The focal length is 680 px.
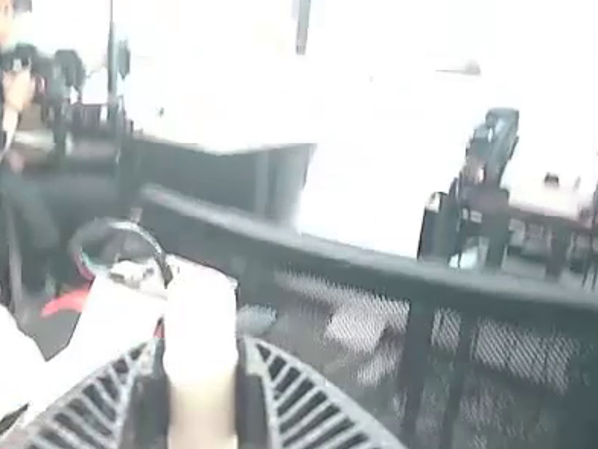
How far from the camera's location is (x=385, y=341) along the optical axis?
597 millimetres

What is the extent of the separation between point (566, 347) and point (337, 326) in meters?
0.190

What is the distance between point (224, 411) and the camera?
133 mm

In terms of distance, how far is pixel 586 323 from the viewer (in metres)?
0.501

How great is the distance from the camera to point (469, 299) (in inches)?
20.90

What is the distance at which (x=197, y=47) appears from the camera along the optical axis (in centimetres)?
312.3

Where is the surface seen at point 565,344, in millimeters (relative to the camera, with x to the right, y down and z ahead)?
(198, 90, 521)

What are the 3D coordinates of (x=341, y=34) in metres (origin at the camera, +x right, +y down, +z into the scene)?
(0.164, -0.736, 2.688)

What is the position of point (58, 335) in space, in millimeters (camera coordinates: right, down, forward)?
(-262, 121, 735)

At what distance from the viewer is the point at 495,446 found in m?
0.588

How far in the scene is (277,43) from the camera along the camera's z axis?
289.3 cm

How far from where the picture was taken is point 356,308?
1.958 feet

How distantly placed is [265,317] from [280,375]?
513 millimetres

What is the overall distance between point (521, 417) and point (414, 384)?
0.089m

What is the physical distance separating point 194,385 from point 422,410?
51.4 centimetres

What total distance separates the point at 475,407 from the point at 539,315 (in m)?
0.116

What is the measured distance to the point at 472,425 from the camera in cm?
58.8
